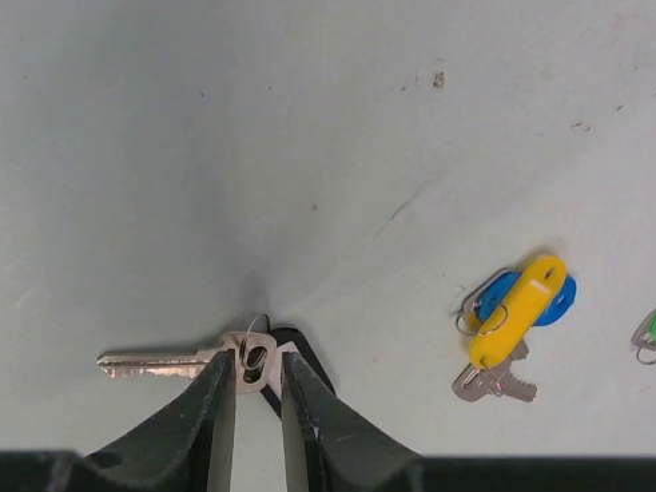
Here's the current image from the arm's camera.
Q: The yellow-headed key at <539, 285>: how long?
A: 4.8 centimeters
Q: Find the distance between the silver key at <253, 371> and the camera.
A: 16.6 centimeters
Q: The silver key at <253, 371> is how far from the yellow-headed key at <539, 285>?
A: 10.6 centimeters
